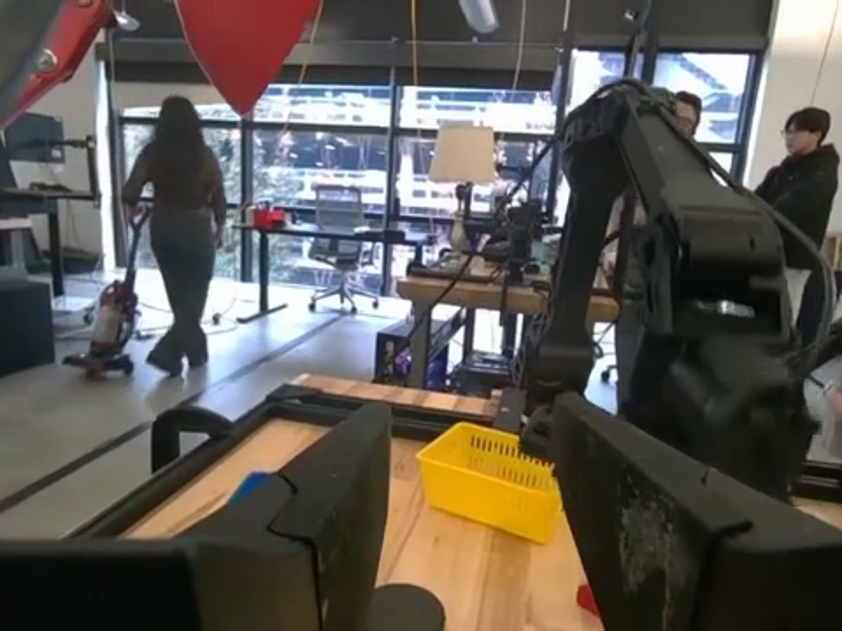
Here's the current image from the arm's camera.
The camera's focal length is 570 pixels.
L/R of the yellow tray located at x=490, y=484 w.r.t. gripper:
Right.
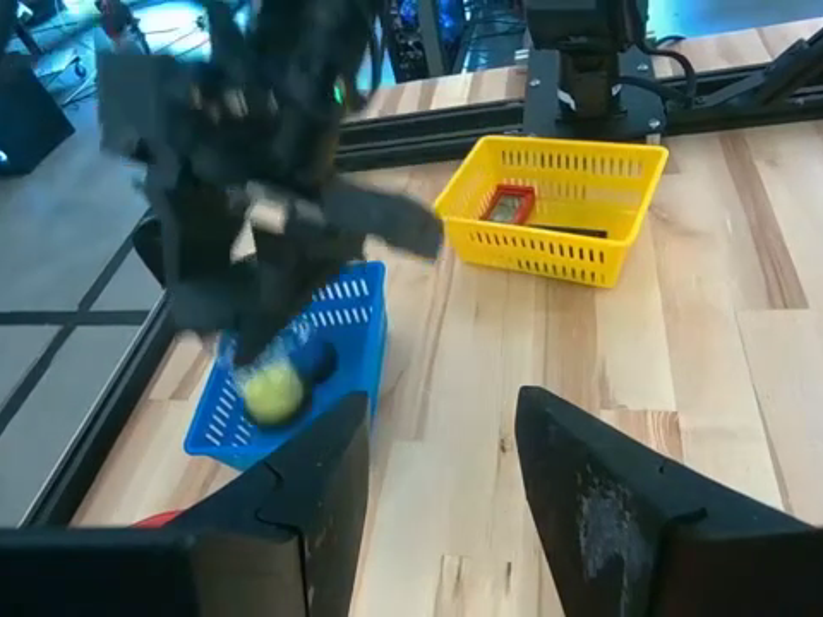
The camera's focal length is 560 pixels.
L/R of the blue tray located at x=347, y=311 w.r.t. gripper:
Left.
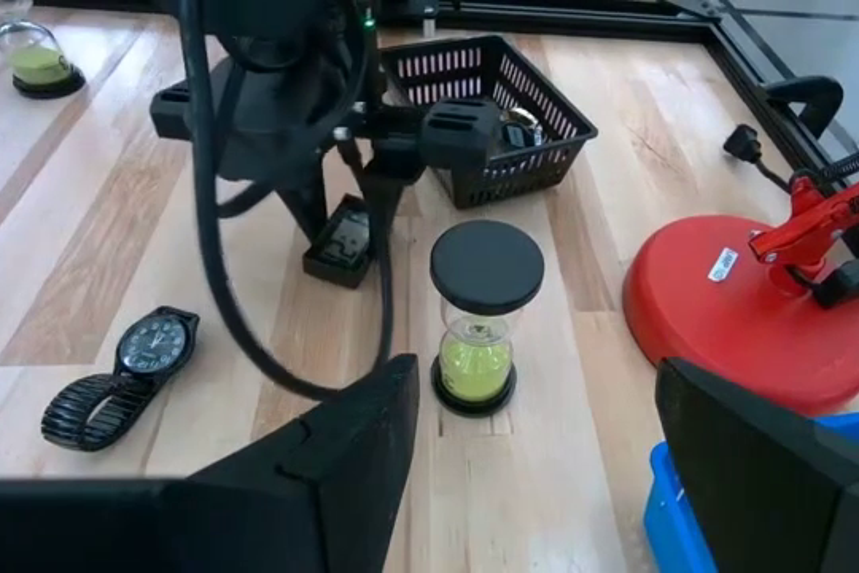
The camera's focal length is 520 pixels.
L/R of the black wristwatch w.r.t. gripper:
Left.
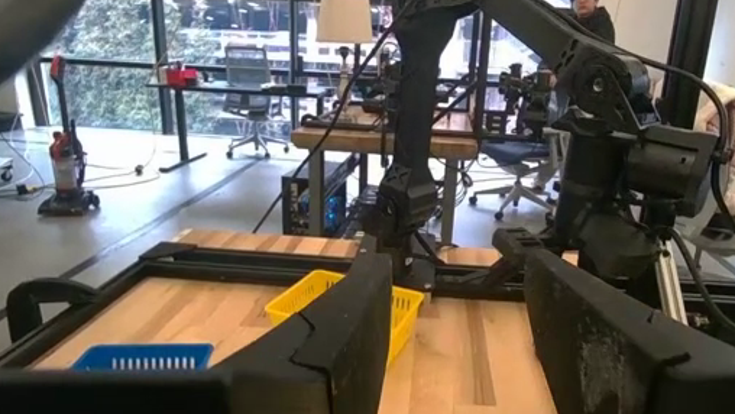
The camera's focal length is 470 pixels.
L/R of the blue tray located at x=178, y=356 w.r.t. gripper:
Left.
